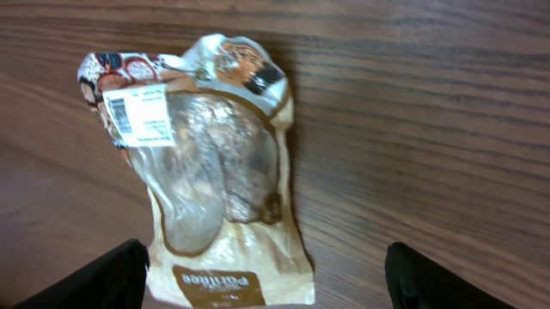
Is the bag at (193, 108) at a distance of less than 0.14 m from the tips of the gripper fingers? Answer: Yes
